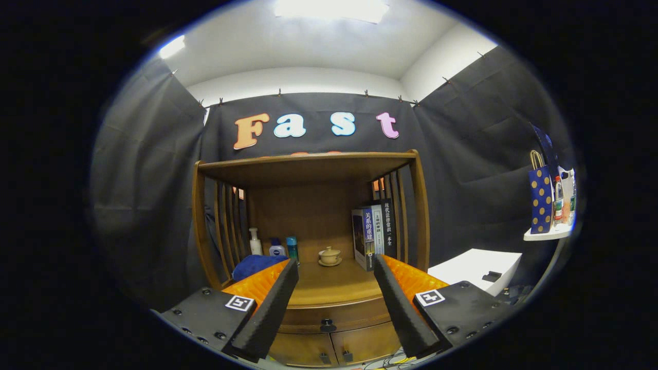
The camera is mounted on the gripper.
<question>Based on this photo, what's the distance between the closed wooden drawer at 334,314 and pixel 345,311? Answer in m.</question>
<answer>Measured in 3D, the distance from the closed wooden drawer at 334,314 to pixel 345,311 is 0.030 m.</answer>
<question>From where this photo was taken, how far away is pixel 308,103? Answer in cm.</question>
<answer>Along the camera's viewing axis, pixel 308,103 is 135.9 cm out.</answer>
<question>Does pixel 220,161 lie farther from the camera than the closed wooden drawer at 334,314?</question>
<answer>yes</answer>
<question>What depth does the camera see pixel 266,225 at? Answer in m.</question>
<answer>From where the picture was taken, pixel 266,225 is about 0.714 m away.</answer>
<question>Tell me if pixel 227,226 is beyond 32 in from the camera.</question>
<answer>no</answer>
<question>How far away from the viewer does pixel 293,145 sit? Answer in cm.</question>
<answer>In camera coordinates, pixel 293,145 has a depth of 126.0 cm.</answer>
